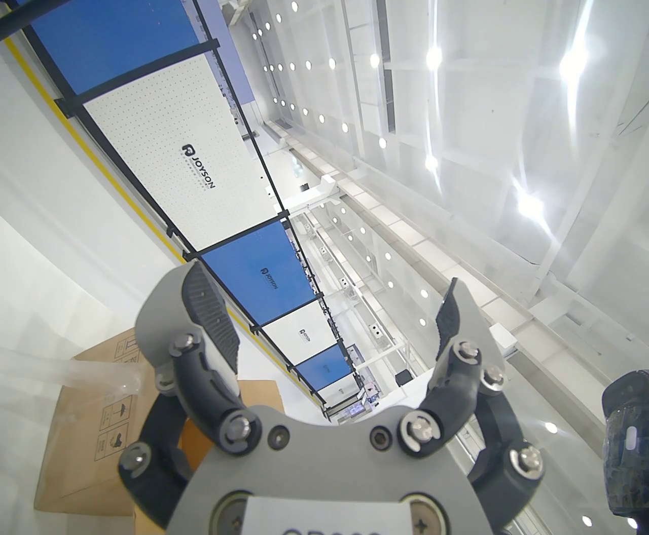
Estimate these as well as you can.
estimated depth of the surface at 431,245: 684 cm
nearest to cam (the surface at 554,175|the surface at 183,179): The surface at 183,179
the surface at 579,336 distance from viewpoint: 450 cm
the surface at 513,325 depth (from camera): 524 cm
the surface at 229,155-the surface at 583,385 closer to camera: The surface at 229,155
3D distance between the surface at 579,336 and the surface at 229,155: 680 cm
